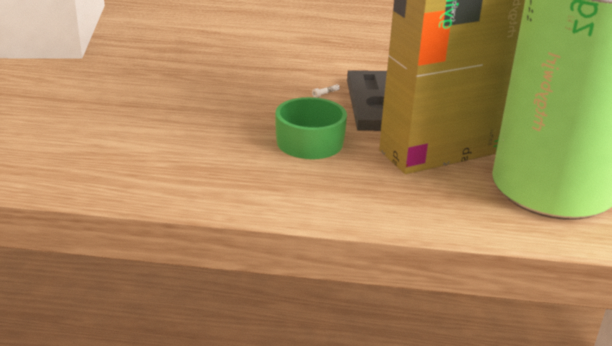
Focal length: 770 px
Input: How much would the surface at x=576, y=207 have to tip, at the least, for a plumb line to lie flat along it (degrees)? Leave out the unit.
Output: 0
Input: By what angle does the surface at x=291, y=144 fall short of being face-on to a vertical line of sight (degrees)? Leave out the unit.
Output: 86
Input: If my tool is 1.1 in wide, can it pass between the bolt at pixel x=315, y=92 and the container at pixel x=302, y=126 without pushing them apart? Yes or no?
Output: yes
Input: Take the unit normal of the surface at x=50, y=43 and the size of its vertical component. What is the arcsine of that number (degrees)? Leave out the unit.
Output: 0
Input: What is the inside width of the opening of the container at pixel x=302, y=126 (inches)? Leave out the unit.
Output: 1.4
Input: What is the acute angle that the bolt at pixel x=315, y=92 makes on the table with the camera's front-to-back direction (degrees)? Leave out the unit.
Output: 53
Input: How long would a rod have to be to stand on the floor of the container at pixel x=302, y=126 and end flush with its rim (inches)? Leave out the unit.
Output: 0.7
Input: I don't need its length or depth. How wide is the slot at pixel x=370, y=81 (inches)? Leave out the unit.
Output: 0.3
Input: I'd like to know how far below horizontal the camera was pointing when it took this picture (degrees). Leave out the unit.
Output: 31
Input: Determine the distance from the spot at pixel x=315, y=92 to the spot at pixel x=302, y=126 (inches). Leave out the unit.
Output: 1.8
